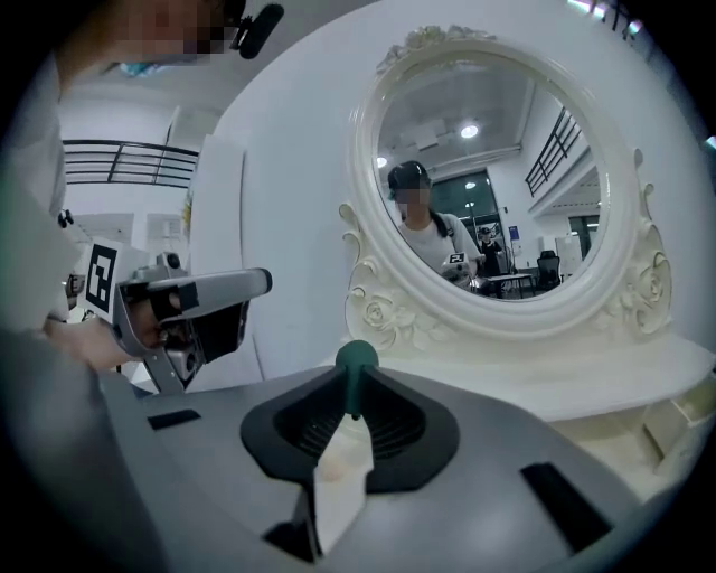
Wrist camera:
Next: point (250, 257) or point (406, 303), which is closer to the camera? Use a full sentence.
Between point (250, 257) and point (406, 303), the one more in the foreground is point (406, 303).
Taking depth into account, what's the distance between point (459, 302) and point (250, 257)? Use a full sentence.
As the crow flies, point (459, 302) to point (250, 257) is 83 centimetres.
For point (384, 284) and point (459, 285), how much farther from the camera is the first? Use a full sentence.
In this image, point (384, 284) is behind point (459, 285) by roughly 6 centimetres.
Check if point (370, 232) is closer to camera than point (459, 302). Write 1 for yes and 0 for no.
0
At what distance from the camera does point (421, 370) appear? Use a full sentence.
The distance from the camera to point (421, 370) is 26 centimetres.
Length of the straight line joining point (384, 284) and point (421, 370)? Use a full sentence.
The 3D distance between point (384, 284) and point (421, 370) comes to 17 centimetres.
